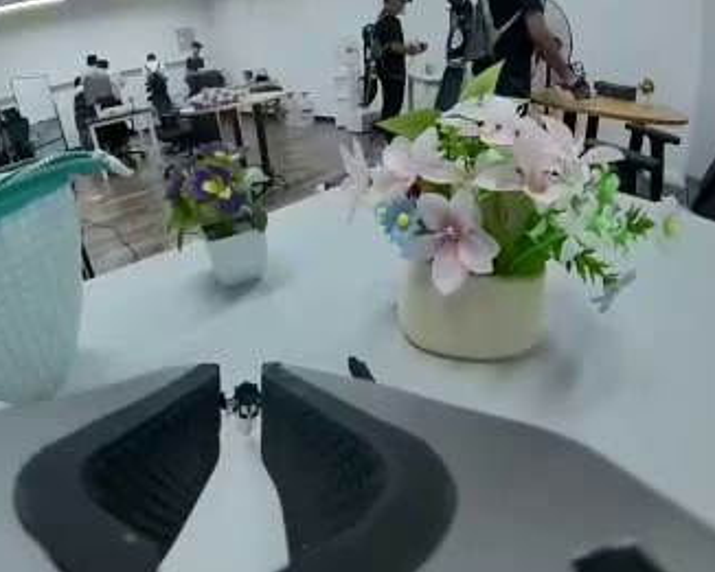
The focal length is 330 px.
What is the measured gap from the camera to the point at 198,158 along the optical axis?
292 millimetres

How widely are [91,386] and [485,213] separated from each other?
0.34 metres

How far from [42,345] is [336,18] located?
4864 mm

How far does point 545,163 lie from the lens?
0.20 meters

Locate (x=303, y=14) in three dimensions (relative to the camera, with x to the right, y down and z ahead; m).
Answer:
(-0.507, -3.823, 3.732)

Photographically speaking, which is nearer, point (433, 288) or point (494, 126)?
point (494, 126)

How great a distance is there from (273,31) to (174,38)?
1.67 metres

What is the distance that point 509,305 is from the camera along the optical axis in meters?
0.27

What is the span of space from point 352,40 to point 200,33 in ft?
8.86

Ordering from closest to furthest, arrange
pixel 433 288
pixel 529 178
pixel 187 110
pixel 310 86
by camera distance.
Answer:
pixel 529 178
pixel 433 288
pixel 187 110
pixel 310 86

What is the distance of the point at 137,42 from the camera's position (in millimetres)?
3413

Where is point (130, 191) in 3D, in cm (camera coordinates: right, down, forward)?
(-218.7, -86.4, 263.1)

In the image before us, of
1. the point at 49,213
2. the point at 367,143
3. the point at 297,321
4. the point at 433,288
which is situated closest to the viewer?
the point at 49,213

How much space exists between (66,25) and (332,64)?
166.18 inches

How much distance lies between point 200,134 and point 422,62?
8.310 ft

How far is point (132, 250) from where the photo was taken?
181.0 cm

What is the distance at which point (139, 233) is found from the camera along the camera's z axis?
199.3 cm

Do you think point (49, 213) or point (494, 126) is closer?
point (49, 213)

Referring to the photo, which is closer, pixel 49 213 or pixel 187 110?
pixel 49 213

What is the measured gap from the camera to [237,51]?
4.38 metres

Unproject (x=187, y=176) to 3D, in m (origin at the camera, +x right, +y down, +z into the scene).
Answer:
(-0.159, -0.102, 0.275)

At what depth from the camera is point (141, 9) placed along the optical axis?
3.23 m

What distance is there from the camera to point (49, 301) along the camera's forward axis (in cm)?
16.3
